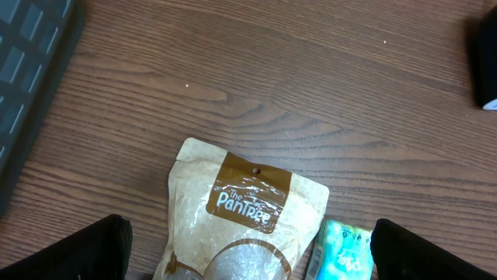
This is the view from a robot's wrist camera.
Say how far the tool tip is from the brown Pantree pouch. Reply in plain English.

Distance from the fingertips to the brown Pantree pouch: 13.7 cm.

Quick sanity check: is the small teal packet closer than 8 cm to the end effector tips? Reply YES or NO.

NO.

